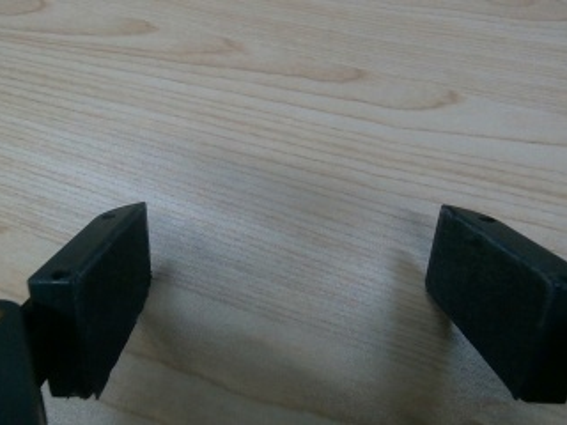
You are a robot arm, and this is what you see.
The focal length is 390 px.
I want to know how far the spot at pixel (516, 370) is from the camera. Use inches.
2.7 in.

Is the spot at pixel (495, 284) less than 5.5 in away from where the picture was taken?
Yes.

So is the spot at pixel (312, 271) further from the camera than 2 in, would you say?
Yes.

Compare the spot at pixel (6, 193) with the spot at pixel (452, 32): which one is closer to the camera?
The spot at pixel (6, 193).

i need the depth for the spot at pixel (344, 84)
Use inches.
5.6 in.

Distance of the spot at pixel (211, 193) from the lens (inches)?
4.5 in.

